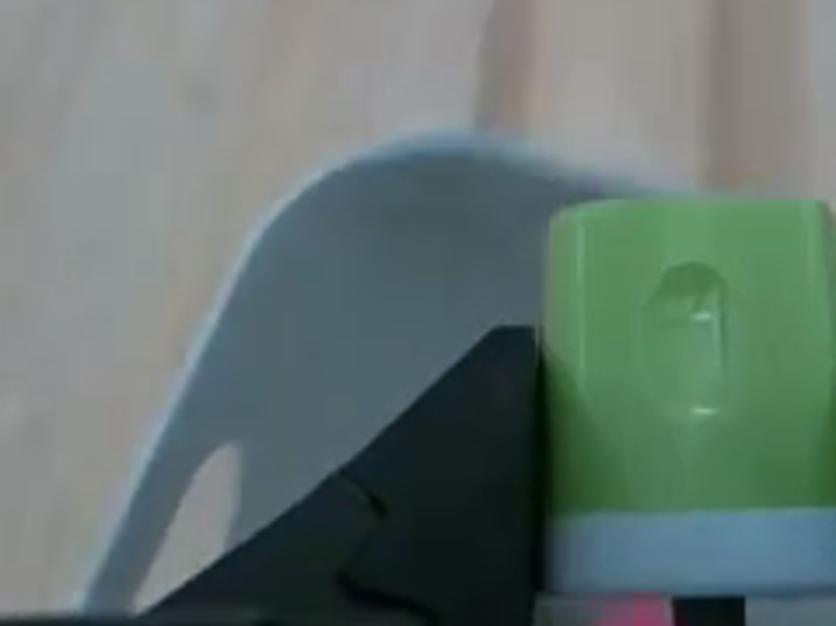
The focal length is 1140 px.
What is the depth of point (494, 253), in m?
0.147
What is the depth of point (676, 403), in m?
0.090
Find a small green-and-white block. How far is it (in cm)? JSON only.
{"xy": [697, 396], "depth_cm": 9.0}
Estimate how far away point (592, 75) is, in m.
0.245
